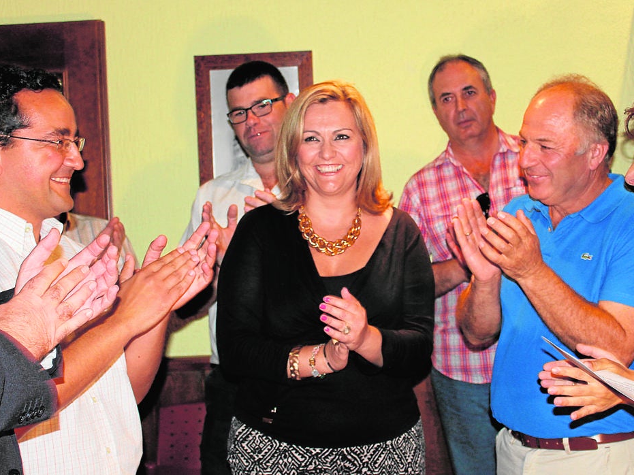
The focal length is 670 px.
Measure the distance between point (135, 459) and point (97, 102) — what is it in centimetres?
222

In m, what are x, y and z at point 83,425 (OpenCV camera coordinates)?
(-0.63, 0.51, 1.83)

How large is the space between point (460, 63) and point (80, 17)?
2028mm

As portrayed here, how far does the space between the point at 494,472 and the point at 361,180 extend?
1532 mm

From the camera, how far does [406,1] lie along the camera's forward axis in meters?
3.52

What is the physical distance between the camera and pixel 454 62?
3.34 m

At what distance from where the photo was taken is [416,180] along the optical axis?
3.33 m

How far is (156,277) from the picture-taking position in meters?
1.97

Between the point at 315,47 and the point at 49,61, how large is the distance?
4.62ft

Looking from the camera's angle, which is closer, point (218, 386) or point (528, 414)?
point (528, 414)

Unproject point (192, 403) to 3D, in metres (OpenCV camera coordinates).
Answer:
(-0.66, 0.89, 3.60)

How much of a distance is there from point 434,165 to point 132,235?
1.68 metres

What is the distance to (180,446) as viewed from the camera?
3543 mm

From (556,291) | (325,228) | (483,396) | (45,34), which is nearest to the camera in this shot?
(556,291)

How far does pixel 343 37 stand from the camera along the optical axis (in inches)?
140

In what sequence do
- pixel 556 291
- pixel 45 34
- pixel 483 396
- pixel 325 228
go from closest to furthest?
pixel 556 291
pixel 325 228
pixel 483 396
pixel 45 34

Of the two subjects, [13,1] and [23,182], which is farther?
[13,1]

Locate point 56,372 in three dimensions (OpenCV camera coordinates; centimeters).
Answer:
(-58, 30, 152)

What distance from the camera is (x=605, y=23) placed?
11.3 ft

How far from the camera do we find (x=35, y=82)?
7.01ft

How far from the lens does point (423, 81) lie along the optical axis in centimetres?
354

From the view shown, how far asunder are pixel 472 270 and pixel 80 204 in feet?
7.52

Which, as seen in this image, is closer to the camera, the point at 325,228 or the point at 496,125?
the point at 325,228
